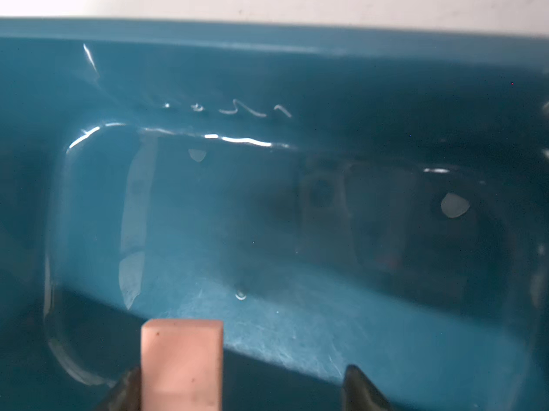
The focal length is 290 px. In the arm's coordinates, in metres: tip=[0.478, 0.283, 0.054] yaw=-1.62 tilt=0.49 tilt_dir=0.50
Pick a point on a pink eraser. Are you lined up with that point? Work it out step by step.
Pink eraser: pixel (180, 343)
Going straight down, the gripper lands at: (241, 382)
Gap right in the image ≈ -0.014 m
Gap up in the image ≈ 0.016 m
Image right, in the arm's axes = (cos(yaw), sin(yaw)) = (cos(-1.62), sin(-1.62)) = (-0.049, -0.999)
Image up, in the arm's axes = (-sin(yaw), cos(yaw)) = (0.999, -0.049)
Move = gap right * image right + gap up * image up = -0.014 * (-0.049, -0.999) + 0.016 * (0.999, -0.049) = (0.017, 0.013) m
New position = tip + move = (0.478, 0.283) + (0.017, 0.013) = (0.495, 0.296) m
Length of the move = sqrt(0.017^2 + 0.013^2) = 0.021 m
Lined up (within 0.02 m)? 0.021 >= 0.02, so no
